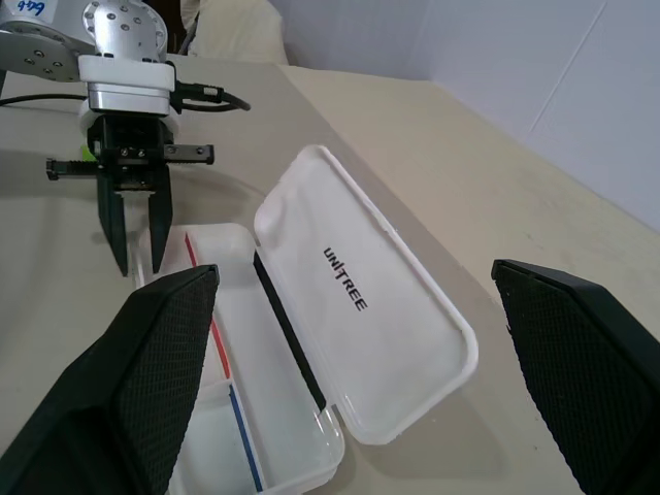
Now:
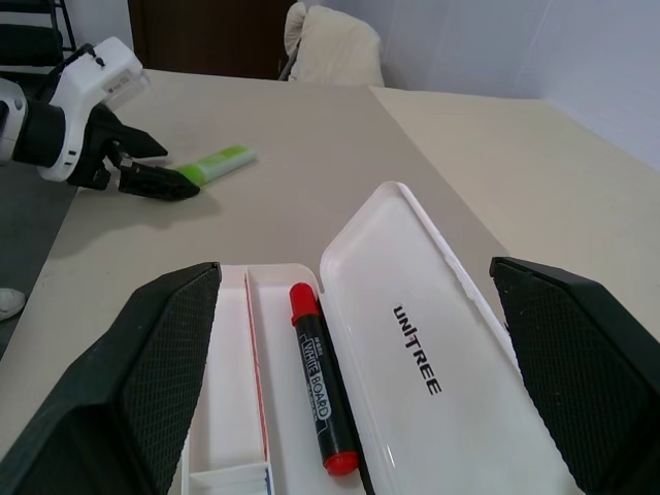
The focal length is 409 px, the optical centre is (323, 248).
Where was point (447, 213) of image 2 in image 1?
[357, 179]
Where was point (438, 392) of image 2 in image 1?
[365, 308]
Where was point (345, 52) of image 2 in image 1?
[248, 29]
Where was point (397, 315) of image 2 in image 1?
[327, 254]
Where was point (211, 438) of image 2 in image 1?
hidden
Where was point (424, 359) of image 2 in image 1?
[352, 285]
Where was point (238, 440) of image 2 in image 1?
hidden
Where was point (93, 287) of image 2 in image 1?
[29, 254]
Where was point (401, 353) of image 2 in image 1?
[334, 281]
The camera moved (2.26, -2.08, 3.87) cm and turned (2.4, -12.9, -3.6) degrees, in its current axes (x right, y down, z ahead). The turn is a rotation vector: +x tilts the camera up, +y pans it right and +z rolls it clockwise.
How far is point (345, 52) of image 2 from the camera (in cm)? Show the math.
Same point in image 1: (248, 29)
Lens distortion: small
With the camera's turn undone = (248, 29) rotated by (-2.4, 12.9, 3.6) degrees = (354, 52)
Shift in x = 354 - 345 = 9 px, too small to triangulate
Estimated depth: about 108.6 cm
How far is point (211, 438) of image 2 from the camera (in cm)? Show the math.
Same point in image 1: hidden, so can't triangulate
Estimated depth: about 21.6 cm
